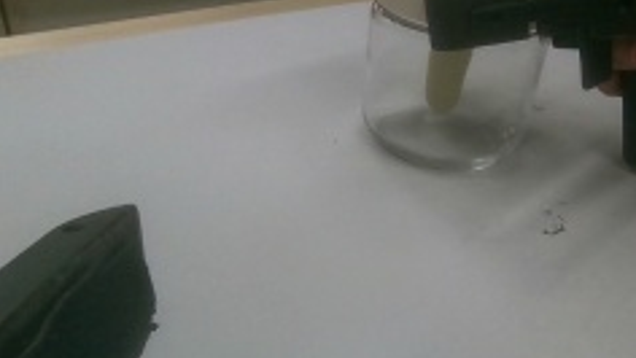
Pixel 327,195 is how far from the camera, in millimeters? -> roughly 260mm
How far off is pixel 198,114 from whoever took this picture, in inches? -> roughly 12.5in
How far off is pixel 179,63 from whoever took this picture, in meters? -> roughly 0.375m
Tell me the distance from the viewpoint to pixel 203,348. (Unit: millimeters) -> roughly 184mm
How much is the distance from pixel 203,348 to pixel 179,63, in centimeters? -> roughly 23.4cm
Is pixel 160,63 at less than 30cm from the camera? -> no
